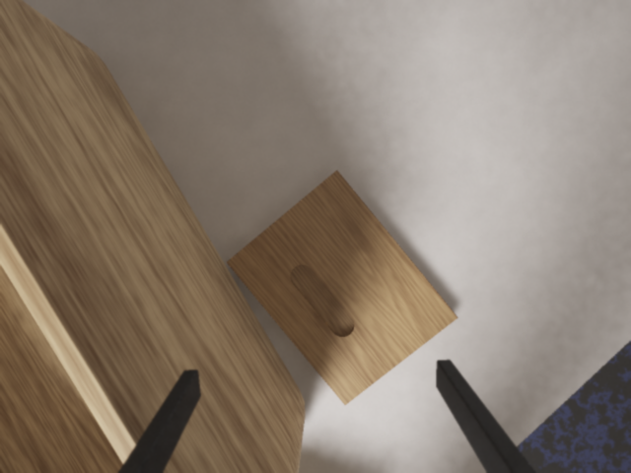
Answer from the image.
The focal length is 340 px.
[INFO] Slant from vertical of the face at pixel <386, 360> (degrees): 90
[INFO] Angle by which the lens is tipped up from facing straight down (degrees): 4
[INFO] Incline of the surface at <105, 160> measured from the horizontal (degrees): 90
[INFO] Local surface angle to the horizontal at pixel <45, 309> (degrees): 1
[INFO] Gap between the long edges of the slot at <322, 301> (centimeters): 2
